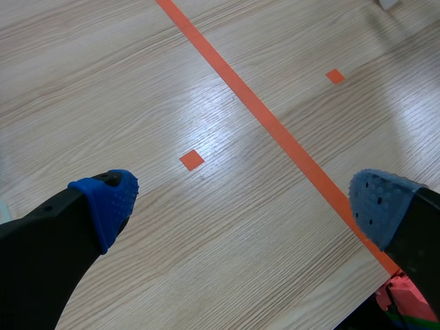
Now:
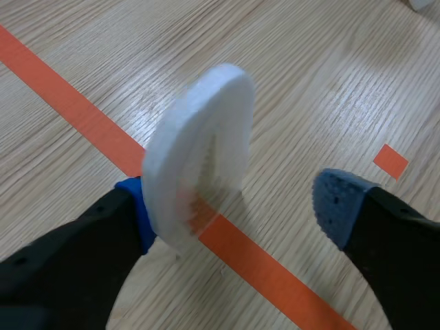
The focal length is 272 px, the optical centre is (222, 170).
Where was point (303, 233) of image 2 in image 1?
[274, 86]
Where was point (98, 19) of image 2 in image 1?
out of view
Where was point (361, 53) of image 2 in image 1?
[339, 16]
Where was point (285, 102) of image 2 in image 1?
[285, 31]
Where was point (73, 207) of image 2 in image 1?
[168, 53]
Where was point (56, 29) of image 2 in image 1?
out of view
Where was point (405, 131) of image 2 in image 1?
[349, 57]
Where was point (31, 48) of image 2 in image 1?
out of view
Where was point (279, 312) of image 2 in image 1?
[251, 113]
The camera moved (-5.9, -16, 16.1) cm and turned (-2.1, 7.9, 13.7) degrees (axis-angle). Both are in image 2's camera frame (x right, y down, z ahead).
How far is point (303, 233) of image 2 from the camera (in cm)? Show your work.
Match in image 1: (274, 86)
Lens distortion: small
With the camera's turn undone = (274, 86) rotated by (2.1, -7.9, -13.7) degrees = (214, 71)
Shift in y = 71 − 233 = -162 px
Pixels from centre = 71 − 170 = -99 px
Depth = (focal length × move down − pixels from centre × move ahead) / shift = (272 × (-16) − (-99) × 16.1) / (-162) = (-4352 − (-1593.9)) / (-162) = -2758.1 / (-162) = 17.0 cm
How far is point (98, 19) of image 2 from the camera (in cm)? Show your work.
Match in image 1: out of view, so can't triangulate
Estimated depth ≈ 21.2 cm
